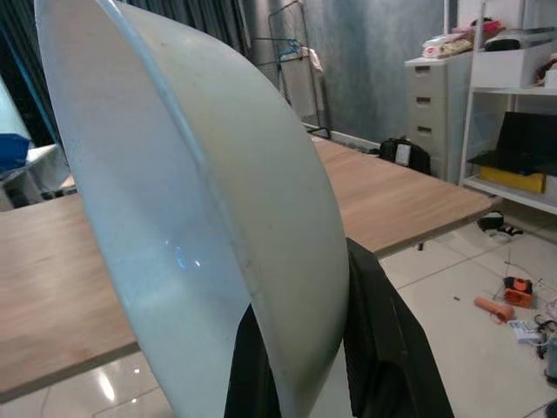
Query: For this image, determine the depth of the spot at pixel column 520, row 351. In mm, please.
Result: 984 mm
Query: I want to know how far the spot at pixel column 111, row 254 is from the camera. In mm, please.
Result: 197 mm
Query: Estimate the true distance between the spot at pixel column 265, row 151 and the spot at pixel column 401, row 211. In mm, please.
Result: 384 mm
